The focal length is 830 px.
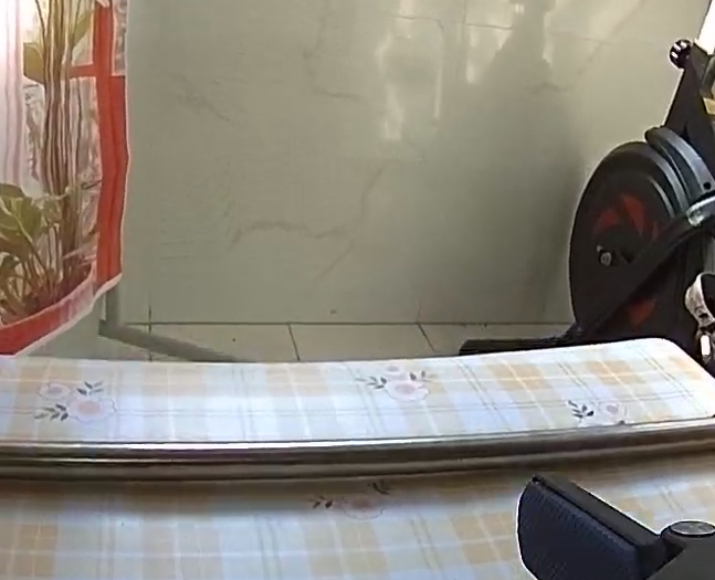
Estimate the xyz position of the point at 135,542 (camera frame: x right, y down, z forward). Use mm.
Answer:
(-138, 161, 494)

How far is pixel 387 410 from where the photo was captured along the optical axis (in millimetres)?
675

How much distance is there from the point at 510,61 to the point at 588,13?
214mm

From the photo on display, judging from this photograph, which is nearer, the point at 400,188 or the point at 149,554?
the point at 149,554

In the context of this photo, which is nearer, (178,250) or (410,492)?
(410,492)

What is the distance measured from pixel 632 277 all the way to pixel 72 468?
1.187 meters

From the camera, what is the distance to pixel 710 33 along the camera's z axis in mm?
1291

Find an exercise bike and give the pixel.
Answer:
(684, 213)

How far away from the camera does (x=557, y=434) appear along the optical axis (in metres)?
0.616

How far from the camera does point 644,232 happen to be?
1464mm

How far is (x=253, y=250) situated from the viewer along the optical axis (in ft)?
5.529

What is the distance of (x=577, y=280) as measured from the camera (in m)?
1.694

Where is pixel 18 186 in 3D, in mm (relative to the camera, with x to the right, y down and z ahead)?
(-487, -151, 1118)

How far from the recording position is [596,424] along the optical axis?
68.7 centimetres

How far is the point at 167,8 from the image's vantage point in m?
1.433

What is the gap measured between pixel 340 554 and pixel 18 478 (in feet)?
0.739

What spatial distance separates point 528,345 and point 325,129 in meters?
0.635

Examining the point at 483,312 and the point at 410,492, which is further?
the point at 483,312
